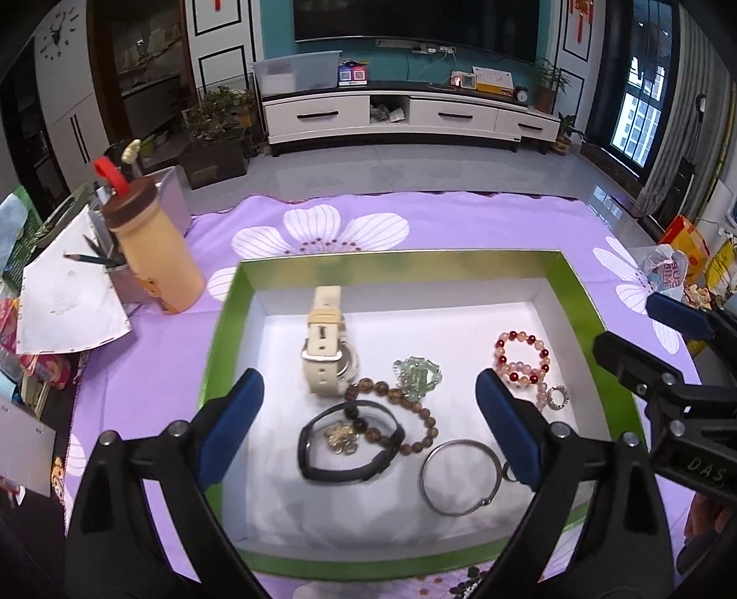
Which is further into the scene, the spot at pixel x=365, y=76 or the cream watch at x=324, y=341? the spot at pixel x=365, y=76
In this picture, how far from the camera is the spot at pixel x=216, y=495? ~11.6 cm
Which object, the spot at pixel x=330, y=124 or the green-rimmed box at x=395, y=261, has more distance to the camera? the spot at pixel x=330, y=124
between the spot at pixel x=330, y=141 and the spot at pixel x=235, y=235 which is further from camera the spot at pixel x=330, y=141
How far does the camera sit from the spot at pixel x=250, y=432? ~18.4 cm
